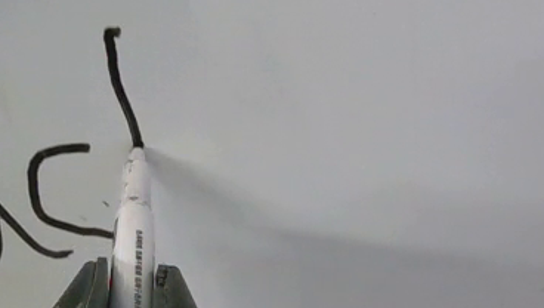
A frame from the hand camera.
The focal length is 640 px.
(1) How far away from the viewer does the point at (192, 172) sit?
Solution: Depth: 7.6 in.
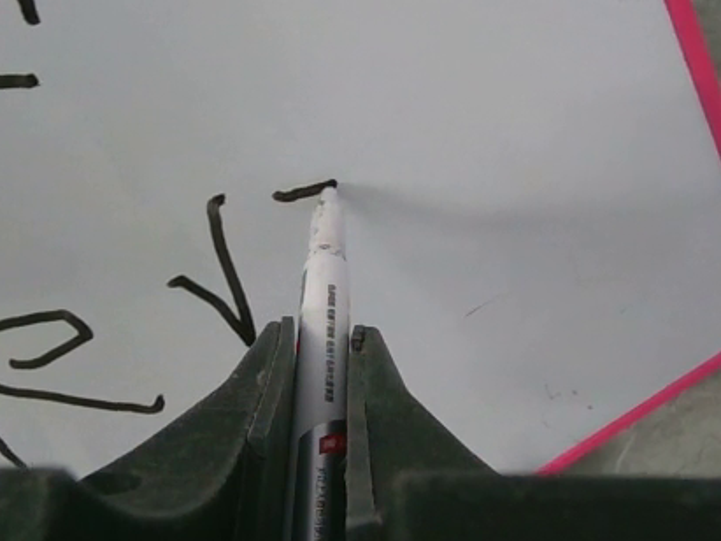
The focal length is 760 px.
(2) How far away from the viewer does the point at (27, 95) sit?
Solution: Depth: 6.3 in.
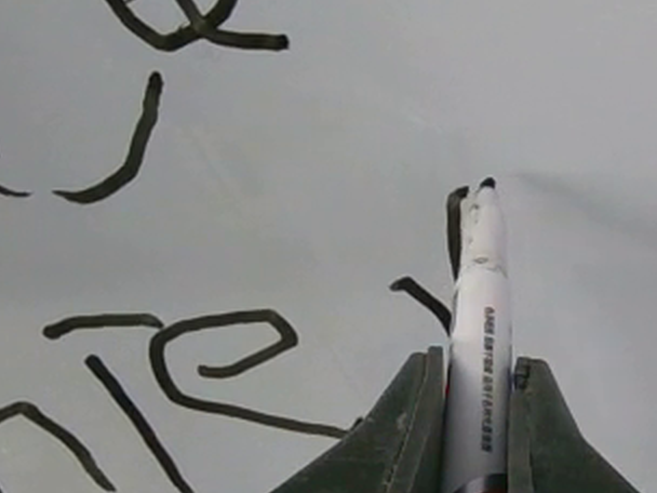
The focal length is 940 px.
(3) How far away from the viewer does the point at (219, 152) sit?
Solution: Depth: 7.6 in.
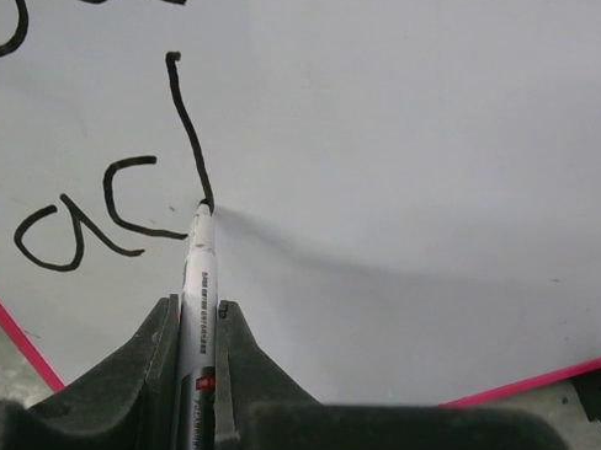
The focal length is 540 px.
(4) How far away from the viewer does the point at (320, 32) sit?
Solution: Depth: 6.6 in.
